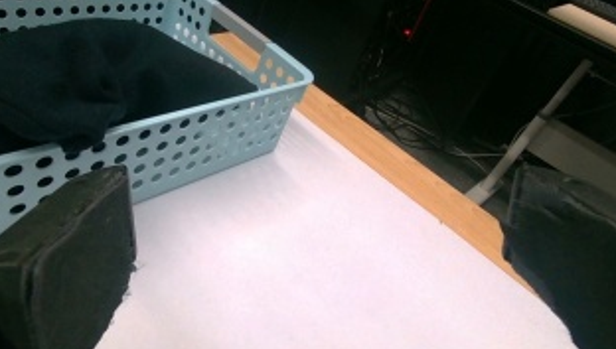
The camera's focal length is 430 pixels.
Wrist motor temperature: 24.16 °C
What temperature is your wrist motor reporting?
My wrist motor is reporting 24.16 °C.
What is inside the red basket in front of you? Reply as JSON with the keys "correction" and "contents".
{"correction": "The basket is light blue, not red.", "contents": "dark fabric"}
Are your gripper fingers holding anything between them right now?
No, there is nothing held between my gripper fingers.
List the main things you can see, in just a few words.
Basket, dark fabric, table, cables, gripper fingers
The basket at column 212, row 129: less than 10cm from camera? Reply YES or NO.
NO
